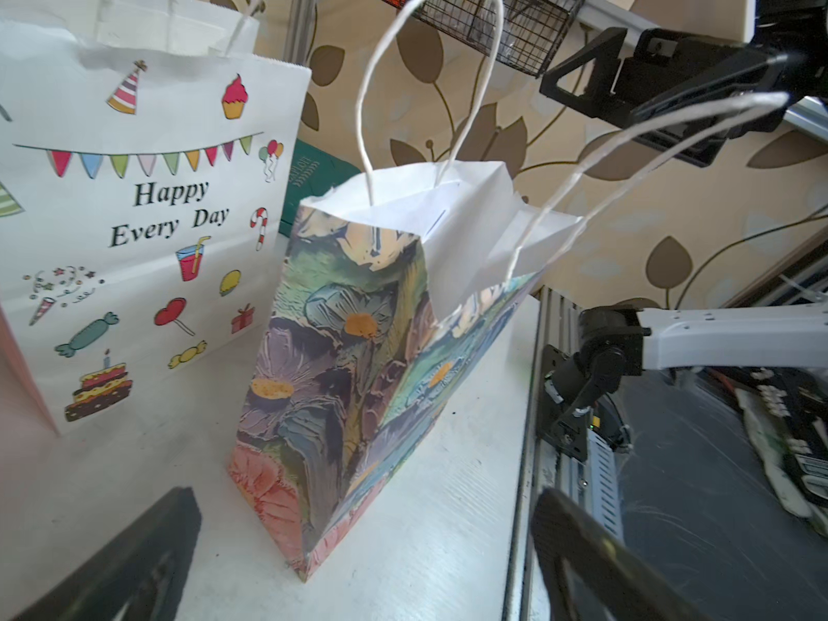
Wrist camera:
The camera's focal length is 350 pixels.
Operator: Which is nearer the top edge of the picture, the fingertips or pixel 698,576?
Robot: The fingertips are nearer the top of the picture than pixel 698,576.
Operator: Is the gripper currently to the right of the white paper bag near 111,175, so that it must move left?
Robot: yes
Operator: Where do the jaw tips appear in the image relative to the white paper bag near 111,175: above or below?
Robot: The jaw tips appear below the white paper bag near 111,175 in the image.
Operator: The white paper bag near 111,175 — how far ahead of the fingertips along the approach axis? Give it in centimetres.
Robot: The axial distance from the jaws to the white paper bag near 111,175 is 14.9 centimetres.
